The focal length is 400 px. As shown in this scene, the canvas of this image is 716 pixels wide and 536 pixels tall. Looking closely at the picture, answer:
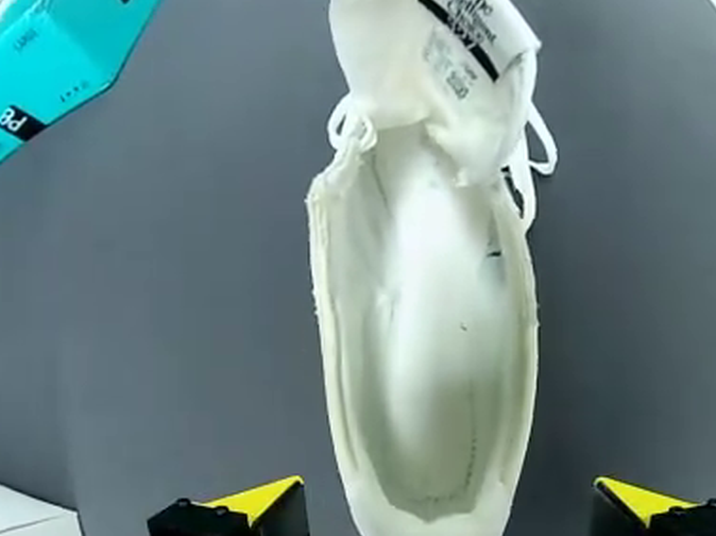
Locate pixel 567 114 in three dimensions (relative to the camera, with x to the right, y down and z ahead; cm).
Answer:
(13.9, -11.6, 24.0)

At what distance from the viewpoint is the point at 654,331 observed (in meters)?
0.190

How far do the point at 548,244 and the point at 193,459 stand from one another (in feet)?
0.852

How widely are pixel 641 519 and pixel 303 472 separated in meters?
0.187

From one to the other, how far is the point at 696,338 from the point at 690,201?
0.101 meters

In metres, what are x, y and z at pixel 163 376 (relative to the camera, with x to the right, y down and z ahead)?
(-0.135, 0.065, 0.241)

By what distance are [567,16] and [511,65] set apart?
0.289m

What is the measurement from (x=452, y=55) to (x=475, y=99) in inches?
0.66

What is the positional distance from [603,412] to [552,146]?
6.82 inches

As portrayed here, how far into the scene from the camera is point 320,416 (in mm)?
214

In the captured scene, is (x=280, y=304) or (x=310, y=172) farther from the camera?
(x=310, y=172)

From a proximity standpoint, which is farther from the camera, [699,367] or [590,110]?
[590,110]

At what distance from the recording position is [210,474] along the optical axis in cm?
21.7

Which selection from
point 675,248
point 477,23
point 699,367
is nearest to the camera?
point 477,23

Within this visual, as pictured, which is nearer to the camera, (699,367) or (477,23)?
(477,23)

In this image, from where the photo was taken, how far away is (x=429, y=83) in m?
0.132

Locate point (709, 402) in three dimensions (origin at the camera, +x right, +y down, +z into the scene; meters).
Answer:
(0.219, 0.079, 0.168)

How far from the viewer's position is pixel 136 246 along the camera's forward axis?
10.78 inches

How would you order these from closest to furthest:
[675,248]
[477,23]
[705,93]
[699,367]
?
[477,23] < [699,367] < [675,248] < [705,93]

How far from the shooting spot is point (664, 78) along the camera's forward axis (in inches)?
9.39

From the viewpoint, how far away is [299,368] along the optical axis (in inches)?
8.81

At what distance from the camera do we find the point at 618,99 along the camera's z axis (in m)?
0.238

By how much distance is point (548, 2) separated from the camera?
0.915ft
